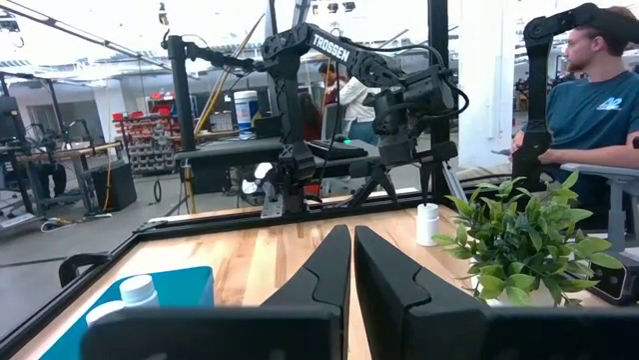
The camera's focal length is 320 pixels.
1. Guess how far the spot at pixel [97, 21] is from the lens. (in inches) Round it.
147 in
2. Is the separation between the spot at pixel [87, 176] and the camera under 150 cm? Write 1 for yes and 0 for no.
0
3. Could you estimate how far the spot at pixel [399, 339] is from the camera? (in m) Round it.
0.06 m
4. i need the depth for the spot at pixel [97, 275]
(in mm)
607 mm
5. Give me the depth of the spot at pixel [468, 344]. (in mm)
38 mm
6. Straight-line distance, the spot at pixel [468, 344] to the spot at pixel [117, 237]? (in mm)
3346 mm
